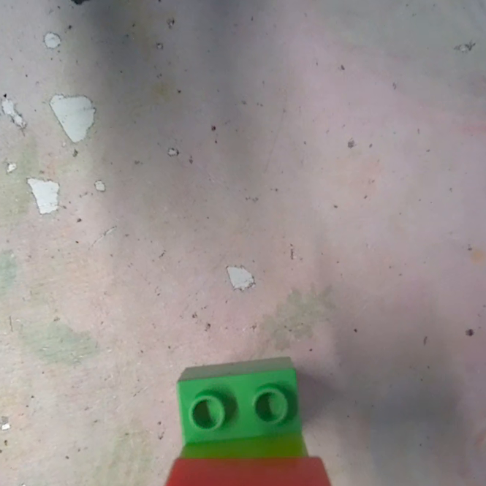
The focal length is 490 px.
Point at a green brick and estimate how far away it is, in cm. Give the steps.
Location: (237, 400)
Edge pixels: (179, 408), (297, 396)
Span in the image = √((297 − 179)² + (408 − 396)²) = 119 px
Actual span ≈ 2.7 cm
Distance from the camera = focal length × actual span ÷ span in the image = 490 × 2.7 ÷ 119 = 11.1 cm
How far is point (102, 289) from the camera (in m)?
0.228
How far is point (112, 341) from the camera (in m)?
0.229
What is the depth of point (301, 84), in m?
0.224
